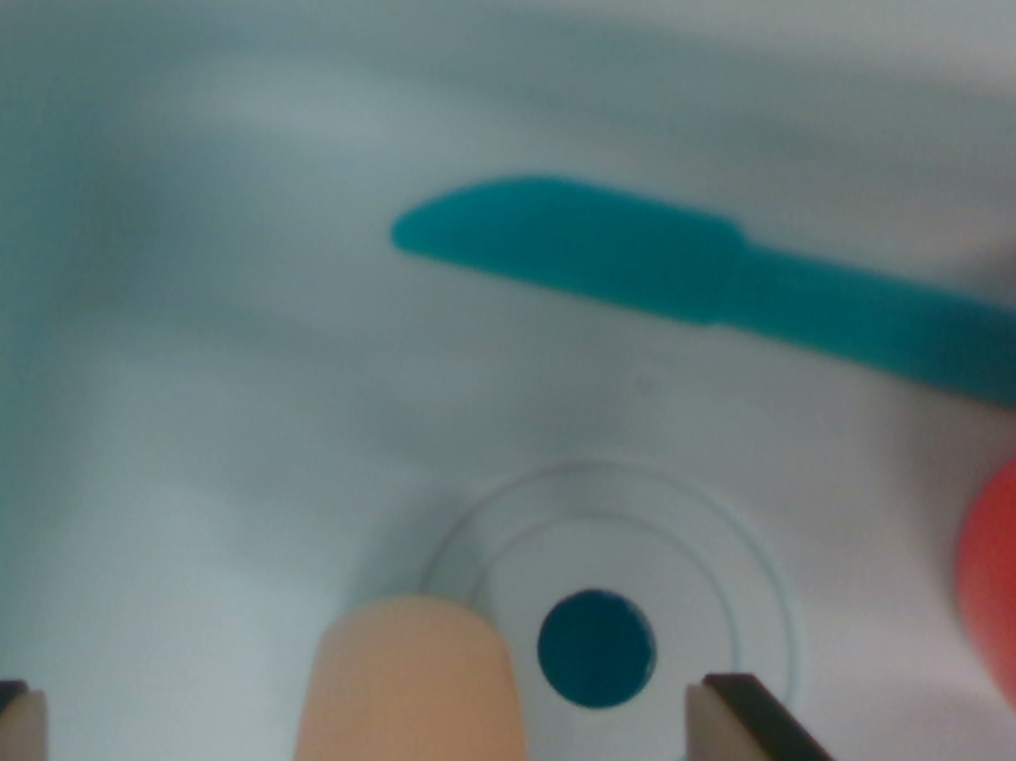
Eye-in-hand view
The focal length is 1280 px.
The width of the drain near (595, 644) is 1.8 cm.
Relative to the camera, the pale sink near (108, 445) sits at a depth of 20.6 cm.
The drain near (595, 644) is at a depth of 20.4 cm.
